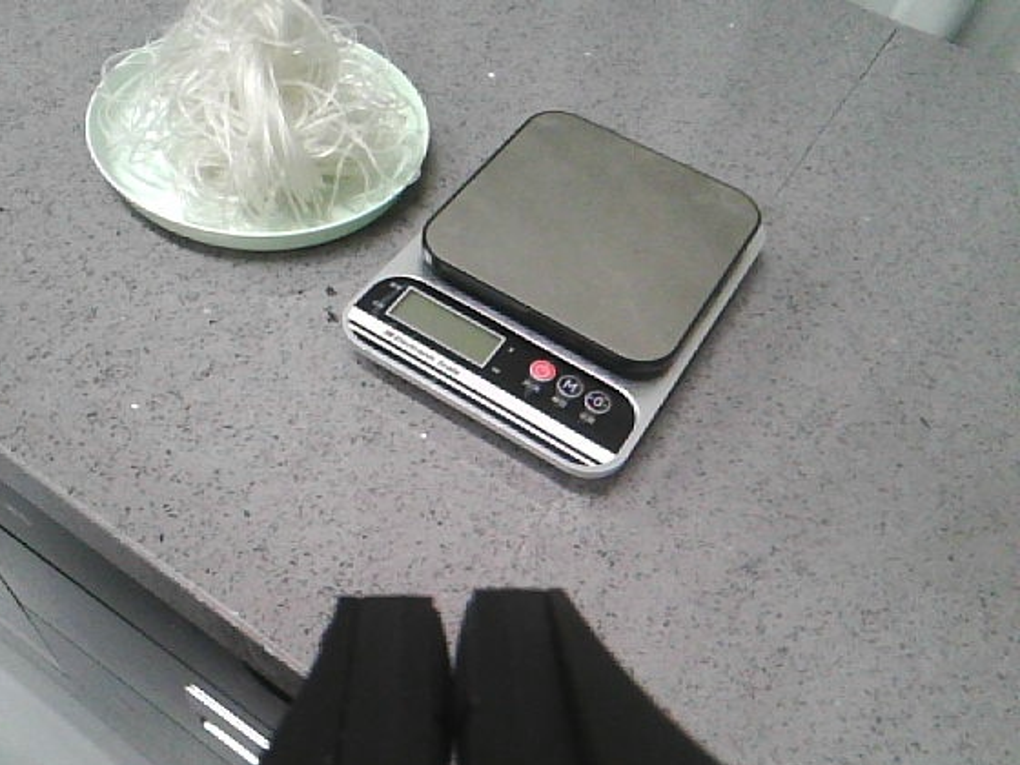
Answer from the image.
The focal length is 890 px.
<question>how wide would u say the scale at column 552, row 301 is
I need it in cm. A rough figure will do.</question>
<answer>Looks like 14 cm.</answer>
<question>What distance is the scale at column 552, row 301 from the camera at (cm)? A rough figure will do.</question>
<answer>42 cm from the camera.</answer>
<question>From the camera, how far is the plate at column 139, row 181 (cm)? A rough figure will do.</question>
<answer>Around 47 cm.</answer>
